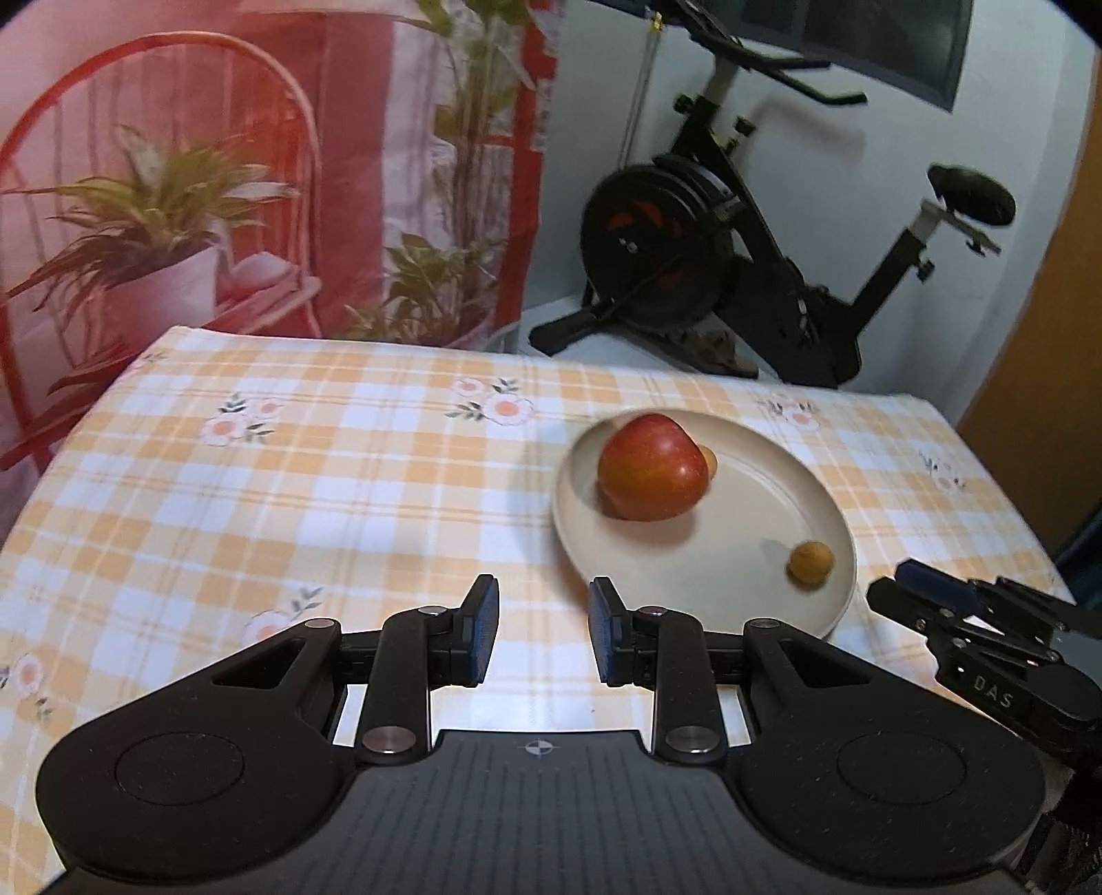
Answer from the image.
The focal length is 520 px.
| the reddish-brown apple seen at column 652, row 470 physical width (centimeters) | 6.0 |
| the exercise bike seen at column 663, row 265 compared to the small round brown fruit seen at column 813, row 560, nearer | small round brown fruit |
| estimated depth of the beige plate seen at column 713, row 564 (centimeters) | 29.3 |
